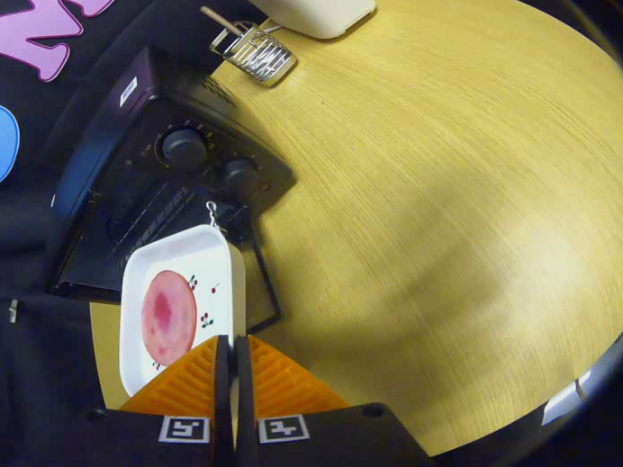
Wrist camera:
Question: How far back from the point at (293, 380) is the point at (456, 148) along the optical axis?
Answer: 5.2 inches

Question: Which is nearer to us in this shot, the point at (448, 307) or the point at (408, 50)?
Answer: the point at (448, 307)

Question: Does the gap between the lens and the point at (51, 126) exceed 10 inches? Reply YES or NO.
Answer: YES

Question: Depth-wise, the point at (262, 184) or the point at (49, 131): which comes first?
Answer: the point at (262, 184)

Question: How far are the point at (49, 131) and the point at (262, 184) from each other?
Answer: 26.1 inches

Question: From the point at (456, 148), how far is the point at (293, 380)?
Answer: 9.7 inches

